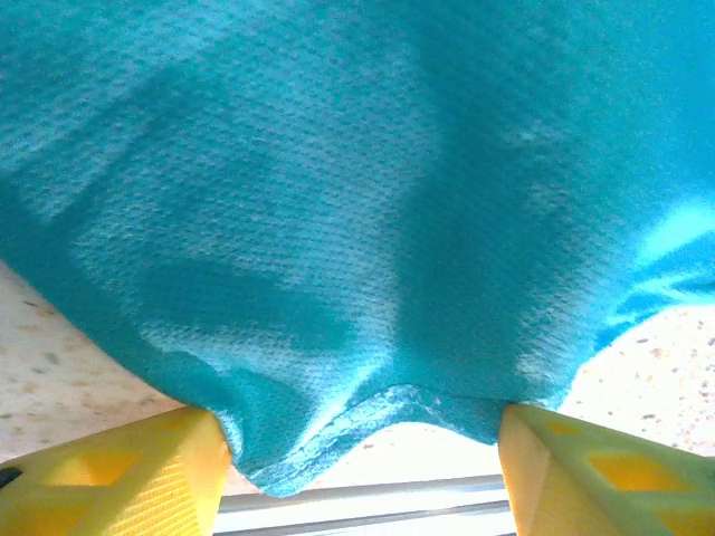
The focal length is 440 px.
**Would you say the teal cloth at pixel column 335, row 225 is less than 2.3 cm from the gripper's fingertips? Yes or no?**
no

